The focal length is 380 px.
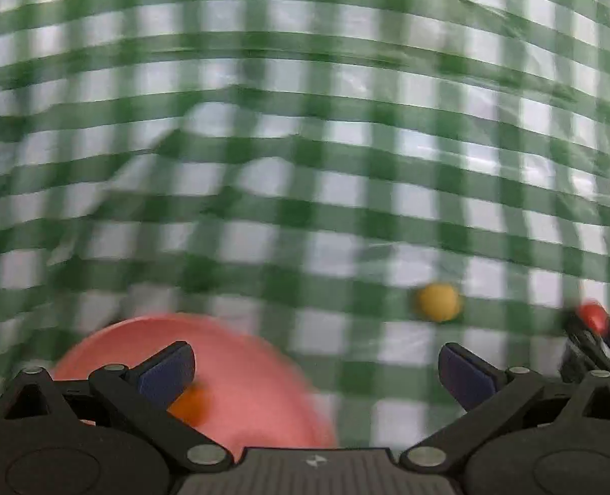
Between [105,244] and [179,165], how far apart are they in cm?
8.9

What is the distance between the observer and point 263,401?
217 millimetres

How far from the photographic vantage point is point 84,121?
11.52 inches

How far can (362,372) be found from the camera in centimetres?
23.8

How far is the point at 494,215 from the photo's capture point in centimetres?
28.7

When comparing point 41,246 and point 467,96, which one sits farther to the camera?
point 467,96

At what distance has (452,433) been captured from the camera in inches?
2.49

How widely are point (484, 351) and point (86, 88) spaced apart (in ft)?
1.353

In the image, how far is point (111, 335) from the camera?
21.5 cm

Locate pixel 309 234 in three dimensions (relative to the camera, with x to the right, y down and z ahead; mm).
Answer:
(3, -9, 275)

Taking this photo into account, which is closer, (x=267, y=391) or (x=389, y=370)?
(x=267, y=391)

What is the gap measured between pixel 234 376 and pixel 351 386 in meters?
0.077

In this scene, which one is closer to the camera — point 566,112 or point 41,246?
point 41,246

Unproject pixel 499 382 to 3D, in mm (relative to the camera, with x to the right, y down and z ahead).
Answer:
(55, 38, 91)

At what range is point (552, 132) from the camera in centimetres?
29.8

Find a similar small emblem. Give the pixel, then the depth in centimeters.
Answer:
(316,461), 5.8 centimeters

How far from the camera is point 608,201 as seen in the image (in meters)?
0.291

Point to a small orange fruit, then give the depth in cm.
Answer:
[190, 405], 20.3 cm

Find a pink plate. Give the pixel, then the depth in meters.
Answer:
(248, 372), 0.220 meters
